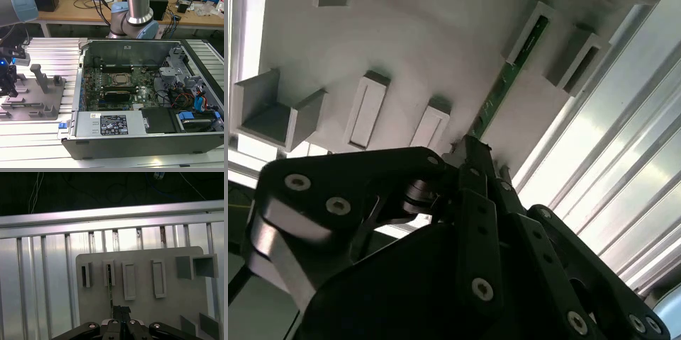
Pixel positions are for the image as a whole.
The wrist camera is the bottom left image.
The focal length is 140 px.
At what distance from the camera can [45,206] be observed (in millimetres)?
1057

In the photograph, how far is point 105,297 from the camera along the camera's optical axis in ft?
0.720

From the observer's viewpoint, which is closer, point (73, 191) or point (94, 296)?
point (94, 296)

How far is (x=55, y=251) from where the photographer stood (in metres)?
0.228

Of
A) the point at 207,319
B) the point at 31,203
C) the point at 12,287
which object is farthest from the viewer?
the point at 31,203

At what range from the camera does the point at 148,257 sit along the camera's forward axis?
221mm

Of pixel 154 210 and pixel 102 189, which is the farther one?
pixel 102 189

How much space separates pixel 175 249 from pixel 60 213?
0.642ft

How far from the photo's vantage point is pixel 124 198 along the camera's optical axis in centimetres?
106.5

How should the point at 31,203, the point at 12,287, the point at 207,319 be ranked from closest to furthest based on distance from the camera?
the point at 207,319 → the point at 12,287 → the point at 31,203

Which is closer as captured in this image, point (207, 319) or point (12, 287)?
point (207, 319)

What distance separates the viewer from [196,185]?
1082mm

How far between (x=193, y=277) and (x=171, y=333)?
0.113m

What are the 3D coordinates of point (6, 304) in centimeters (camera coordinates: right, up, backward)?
(-17.2, -7.6, -22.4)

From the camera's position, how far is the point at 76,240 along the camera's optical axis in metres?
0.229

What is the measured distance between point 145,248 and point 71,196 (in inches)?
40.02

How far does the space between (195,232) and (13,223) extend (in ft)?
0.996

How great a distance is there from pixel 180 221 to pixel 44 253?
235 mm

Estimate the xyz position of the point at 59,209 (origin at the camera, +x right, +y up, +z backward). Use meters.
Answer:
(-0.397, 0.369, -1.059)

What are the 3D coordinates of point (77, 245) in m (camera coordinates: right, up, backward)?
(-0.056, 0.022, -0.229)

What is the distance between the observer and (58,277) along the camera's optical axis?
22.7cm

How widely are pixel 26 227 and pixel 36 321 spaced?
0.518ft

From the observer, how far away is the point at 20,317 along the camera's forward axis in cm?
22.4
